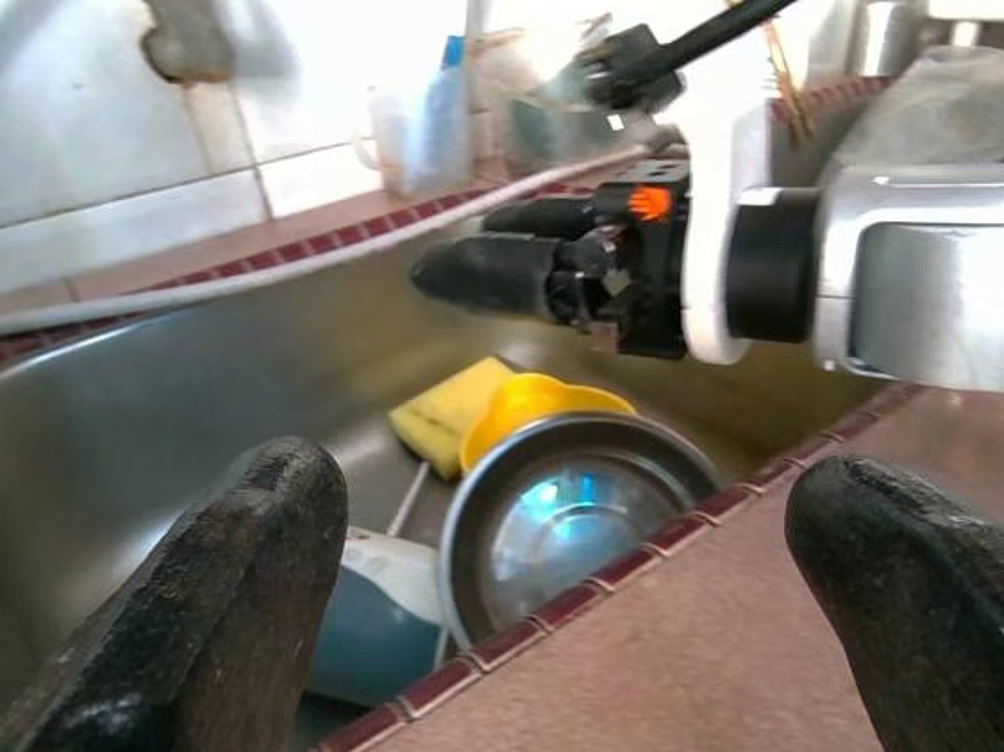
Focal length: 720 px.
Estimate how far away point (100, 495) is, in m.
0.399
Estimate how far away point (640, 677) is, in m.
0.164
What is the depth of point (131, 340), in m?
0.390
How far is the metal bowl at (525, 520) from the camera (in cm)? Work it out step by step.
Real size ≈ 13.0 cm
Edge pixels: (438, 576), (668, 431)
Size in the image = √((668 − 438)² + (576 − 431)²) = 272 px
Distance = focal length × real size ÷ size in the image = 720 × 13.0 ÷ 272 = 34.4 cm
